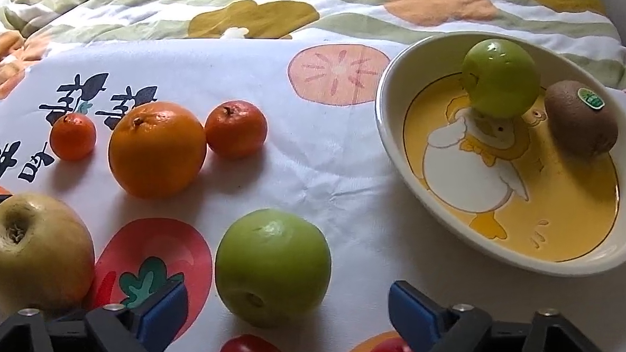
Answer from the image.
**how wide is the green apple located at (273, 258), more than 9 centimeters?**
no

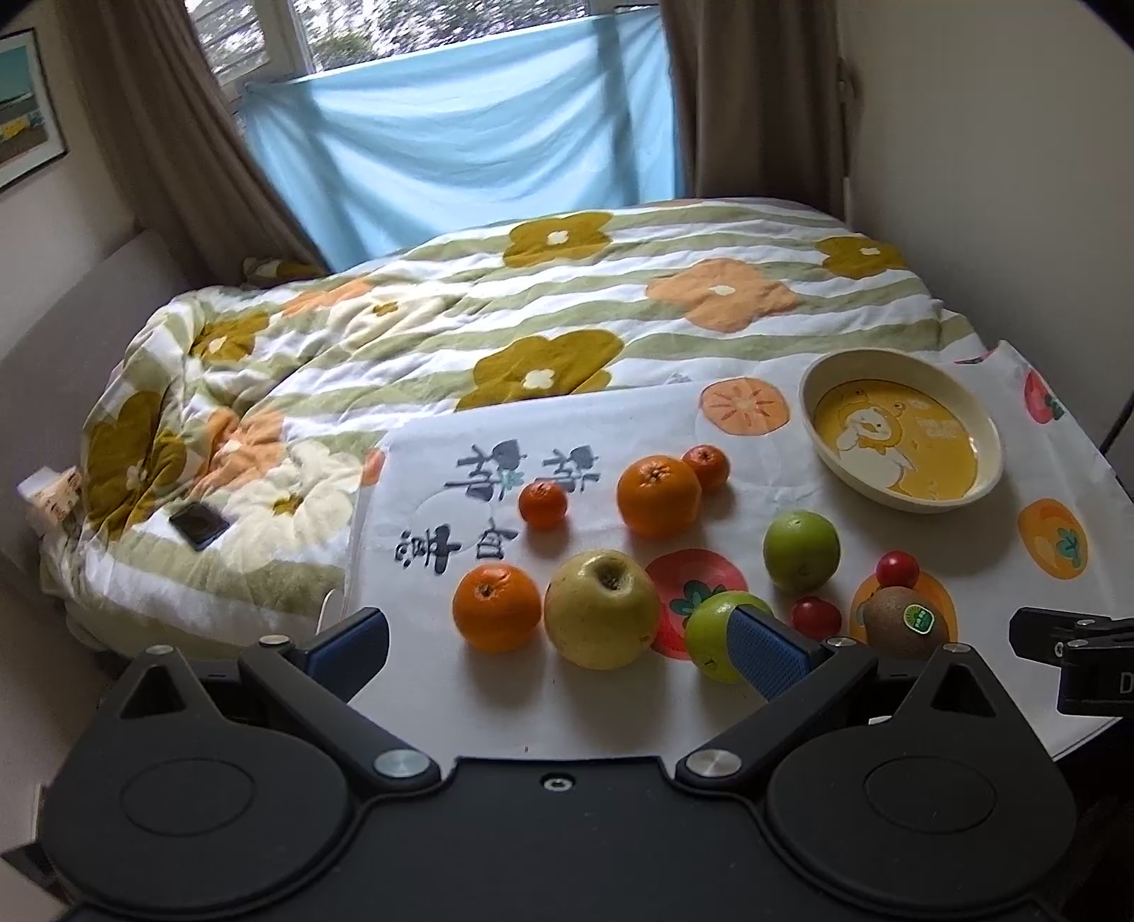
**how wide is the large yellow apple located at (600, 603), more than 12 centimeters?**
no

